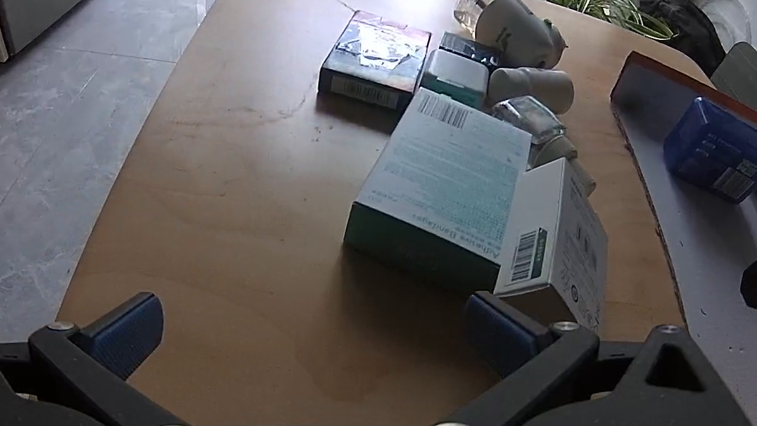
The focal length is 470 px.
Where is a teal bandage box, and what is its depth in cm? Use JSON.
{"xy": [431, 209], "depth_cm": 18.8}
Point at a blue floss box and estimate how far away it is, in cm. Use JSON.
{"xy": [713, 149], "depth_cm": 23.9}
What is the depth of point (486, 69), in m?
0.278
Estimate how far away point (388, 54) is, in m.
0.285
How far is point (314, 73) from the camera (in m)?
0.294
